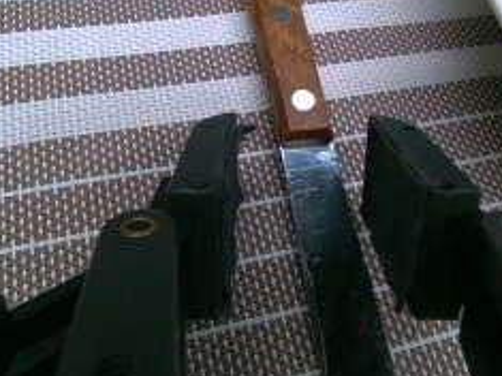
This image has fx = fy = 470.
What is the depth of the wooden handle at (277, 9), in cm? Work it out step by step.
Physical span ≈ 1.4 cm
Edge pixels: (252, 15), (300, 4)
Span in pixels = √((300 − 252)² + (15 − 4)²) = 49 px
Distance = focal length × physical span ÷ span in pixels = 470 × 1.4 ÷ 49 = 13.4 cm
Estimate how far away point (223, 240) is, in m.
0.076
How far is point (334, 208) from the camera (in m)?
0.094
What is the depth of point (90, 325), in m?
0.052
